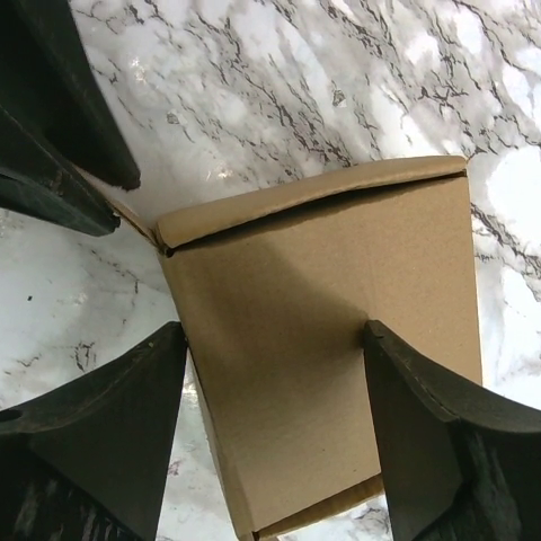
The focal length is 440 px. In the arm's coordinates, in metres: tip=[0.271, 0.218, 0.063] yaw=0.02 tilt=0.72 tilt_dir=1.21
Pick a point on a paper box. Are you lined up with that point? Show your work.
Paper box: at (280, 271)
Where the gripper would land, going straight down: (273, 331)
Error right in the picture ≈ -0.002 m
Error up in the picture ≈ 0.024 m
Picture right, in the arm's axes = (cos(yaw), sin(yaw)) = (cos(0.02), sin(0.02)) = (1.000, 0.020)
Picture up, in the arm's axes = (-sin(yaw), cos(yaw)) = (-0.020, 1.000)
Move = error right × picture right + error up × picture up = -0.002 × (1.000, 0.020) + 0.024 × (-0.020, 1.000) = (-0.002, 0.024) m
Goal = tip + move = (0.271, 0.218) + (-0.002, 0.024) = (0.269, 0.242) m
Distance to move = √((-0.002)² + 0.024²) = 0.024 m
Lined up (within 0.02 m)? 0.024 ≥ 0.02, so no
